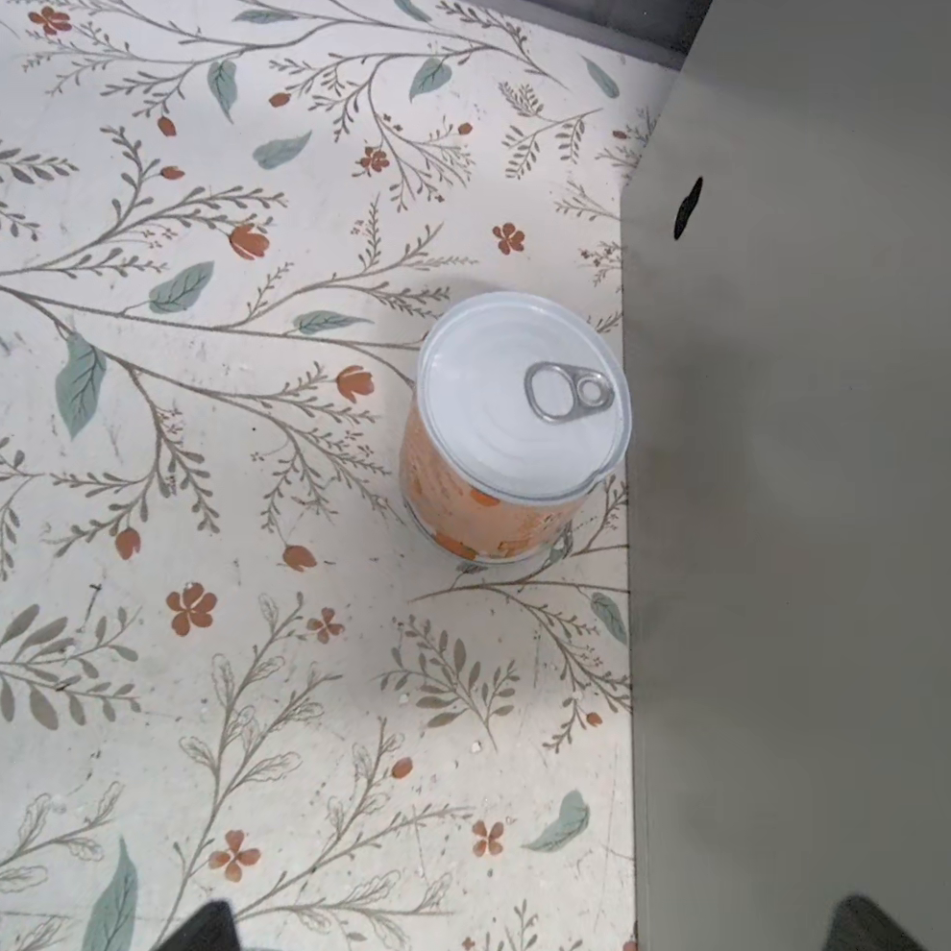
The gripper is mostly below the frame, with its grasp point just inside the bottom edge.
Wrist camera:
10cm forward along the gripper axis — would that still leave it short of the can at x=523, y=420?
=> Yes.
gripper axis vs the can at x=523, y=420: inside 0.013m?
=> No.
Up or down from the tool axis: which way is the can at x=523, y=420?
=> Up.
